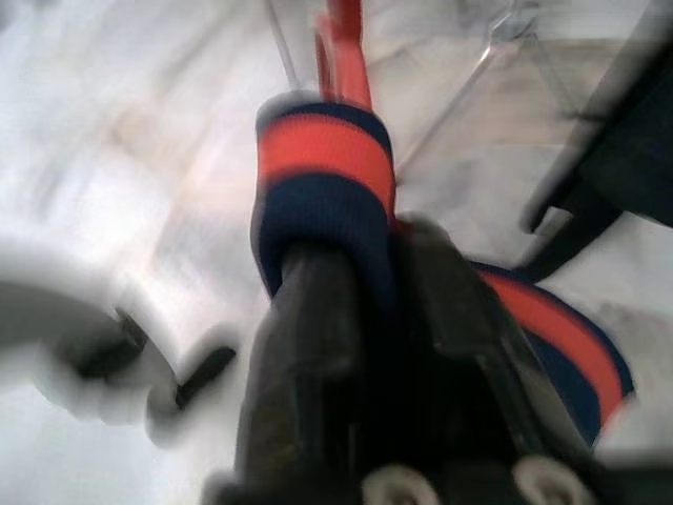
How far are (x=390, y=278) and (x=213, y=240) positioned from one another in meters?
0.835

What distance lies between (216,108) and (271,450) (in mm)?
1049

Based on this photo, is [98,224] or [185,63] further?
[185,63]

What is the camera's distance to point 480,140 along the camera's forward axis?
90.0cm

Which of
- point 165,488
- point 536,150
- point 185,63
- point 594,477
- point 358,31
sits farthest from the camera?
point 185,63

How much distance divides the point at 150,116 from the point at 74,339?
77.3 centimetres

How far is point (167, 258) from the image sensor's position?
855 mm

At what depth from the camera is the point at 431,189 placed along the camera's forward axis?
0.866m

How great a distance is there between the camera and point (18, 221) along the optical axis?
921 millimetres

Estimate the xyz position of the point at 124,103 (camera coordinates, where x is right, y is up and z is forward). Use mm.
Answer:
(-524, 356, 1039)

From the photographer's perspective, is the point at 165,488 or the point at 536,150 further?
the point at 536,150

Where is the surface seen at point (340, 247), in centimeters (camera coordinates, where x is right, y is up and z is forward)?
(0.1, 0.0, 6.9)

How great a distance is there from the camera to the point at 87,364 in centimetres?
41.8

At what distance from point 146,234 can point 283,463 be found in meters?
0.911

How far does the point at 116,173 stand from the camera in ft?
3.130

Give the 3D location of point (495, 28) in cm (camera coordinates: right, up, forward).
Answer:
(23.2, 31.9, 61.2)

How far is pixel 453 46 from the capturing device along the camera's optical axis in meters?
1.004

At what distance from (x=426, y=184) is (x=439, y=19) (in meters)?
0.479

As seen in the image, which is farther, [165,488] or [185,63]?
[185,63]

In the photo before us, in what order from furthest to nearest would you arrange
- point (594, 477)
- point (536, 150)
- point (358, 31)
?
point (536, 150)
point (358, 31)
point (594, 477)

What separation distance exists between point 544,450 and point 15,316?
1.255ft

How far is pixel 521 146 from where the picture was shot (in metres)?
0.886

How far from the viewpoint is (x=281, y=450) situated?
0.208 ft
